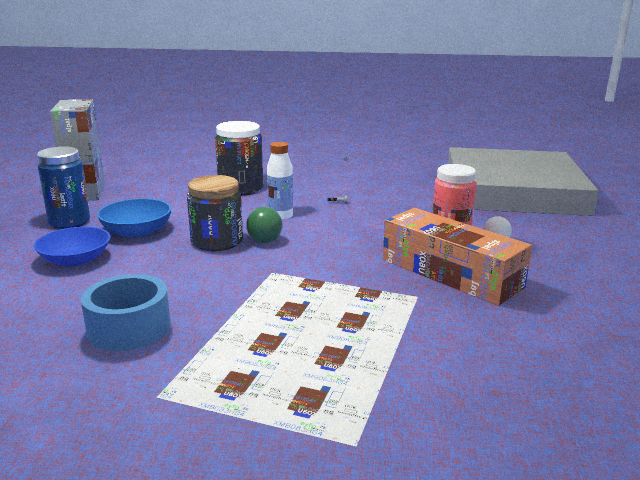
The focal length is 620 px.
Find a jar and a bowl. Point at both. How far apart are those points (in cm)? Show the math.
Jar: at (214, 212), depth ≈ 91.6 cm
Bowl: at (72, 245), depth ≈ 94.3 cm
Difference across the image ≈ 22.7 cm
Depth difference = 94.3 - 91.6 = 2.7 cm
Straight-line distance = √(difference across the image² + depth difference²) = √(22.7² + 2.7²) = 22.9 cm
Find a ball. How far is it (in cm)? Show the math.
Location: (498, 226)
Edge pixels: (487, 221), (511, 229)
Apparent size = √((511 - 487)² + (229 - 221)²) = 25 px
Real size ≈ 3.8 cm
Depth = focal length · real size / apparent size = 620 · 3.8 / 25 = 94.2 cm
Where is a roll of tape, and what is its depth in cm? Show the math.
Location: (128, 321)
Edge pixels: (84, 318), (168, 306)
Apparent size = √((168 - 84)² + (318 - 306)²) = 85 px
Real size ≈ 9.3 cm
Depth = focal length · real size / apparent size = 620 · 9.3 / 85 = 67.8 cm
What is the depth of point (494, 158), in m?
1.25
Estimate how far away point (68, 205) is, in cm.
100.5
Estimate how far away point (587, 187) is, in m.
1.09
